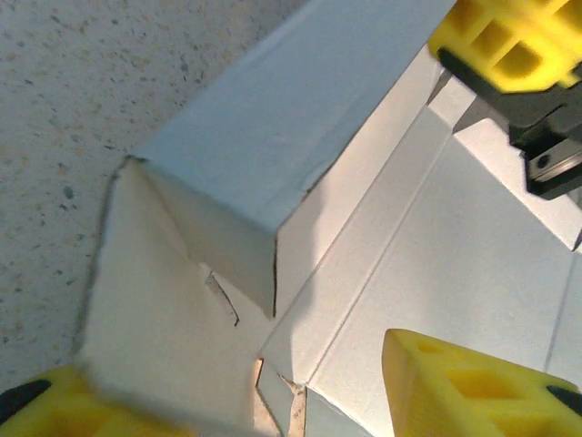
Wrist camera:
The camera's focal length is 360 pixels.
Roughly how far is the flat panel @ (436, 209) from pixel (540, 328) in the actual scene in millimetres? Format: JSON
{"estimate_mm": 105}
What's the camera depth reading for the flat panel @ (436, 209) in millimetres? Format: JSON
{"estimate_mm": 222}
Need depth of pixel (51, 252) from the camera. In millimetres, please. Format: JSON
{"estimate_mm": 142}
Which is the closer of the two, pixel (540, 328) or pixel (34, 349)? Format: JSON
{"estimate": "pixel (34, 349)"}
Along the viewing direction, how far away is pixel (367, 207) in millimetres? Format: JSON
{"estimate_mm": 204}
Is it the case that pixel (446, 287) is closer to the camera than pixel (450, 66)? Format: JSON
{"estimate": false}
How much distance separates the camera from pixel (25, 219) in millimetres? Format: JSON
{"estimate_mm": 141}
